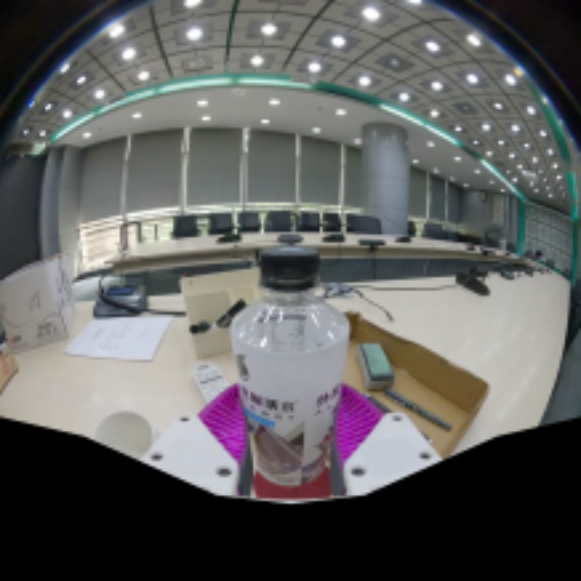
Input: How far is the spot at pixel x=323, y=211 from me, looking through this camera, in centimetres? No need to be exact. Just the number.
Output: 584
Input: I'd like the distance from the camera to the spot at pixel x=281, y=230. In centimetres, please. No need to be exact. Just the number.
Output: 489
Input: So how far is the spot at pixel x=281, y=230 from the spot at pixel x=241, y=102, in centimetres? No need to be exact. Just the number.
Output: 284
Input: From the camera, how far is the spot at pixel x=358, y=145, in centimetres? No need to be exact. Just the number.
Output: 523
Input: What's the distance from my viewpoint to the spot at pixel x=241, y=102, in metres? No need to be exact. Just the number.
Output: 2.93
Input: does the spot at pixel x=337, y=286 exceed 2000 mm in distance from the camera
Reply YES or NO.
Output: NO
